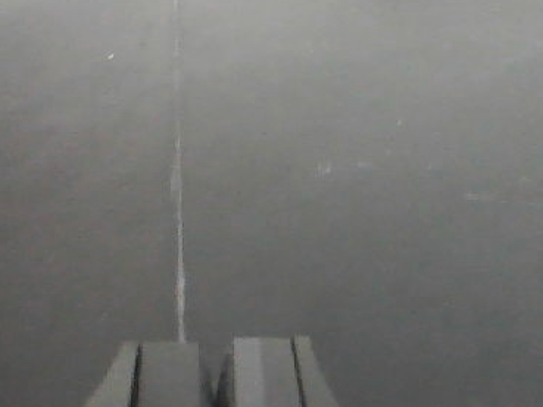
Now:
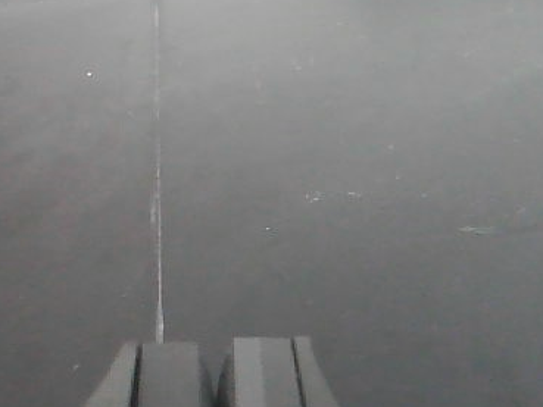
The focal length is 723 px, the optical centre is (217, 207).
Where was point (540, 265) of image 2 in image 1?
[539, 228]
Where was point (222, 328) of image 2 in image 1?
[239, 284]
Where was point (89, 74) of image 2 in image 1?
[110, 56]
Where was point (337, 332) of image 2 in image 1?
[346, 287]
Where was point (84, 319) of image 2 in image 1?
[110, 276]
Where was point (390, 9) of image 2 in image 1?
out of view
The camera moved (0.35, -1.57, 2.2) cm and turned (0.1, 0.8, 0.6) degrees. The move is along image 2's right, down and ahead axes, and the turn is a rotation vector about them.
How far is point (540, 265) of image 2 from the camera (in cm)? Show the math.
In image 1: (539, 228)
Lens distortion: small
Corrected for the turn = (539, 228) rotated by (-0.1, -0.8, -0.6) degrees = (527, 226)
Parallax in y = 226 - 265 = -39 px
Pixels from centre = 226 - 207 = 19 px
Depth = (focal length × move down - pixels from centre × move ahead) / parallax = (723 × (-1.57) - 19 × 2.2) / (-39) = (-1135.11 - 41.8) / (-39) = -1176.91 / (-39) = 30.2 cm
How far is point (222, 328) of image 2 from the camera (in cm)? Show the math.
In image 1: (239, 284)
Lens distortion: small
Corrected for the turn = (239, 284) rotated by (-0.1, -0.8, -0.6) degrees = (230, 285)
Parallax in y = 285 - 328 = -43 px
Pixels from centre = 285 - 207 = 78 px
Depth = (focal length × move down - pixels from centre × move ahead) / parallax = (723 × (-1.57) - 78 × 2.2) / (-43) = (-1135.11 - 171.6) / (-43) = -1306.71 / (-43) = 30.4 cm
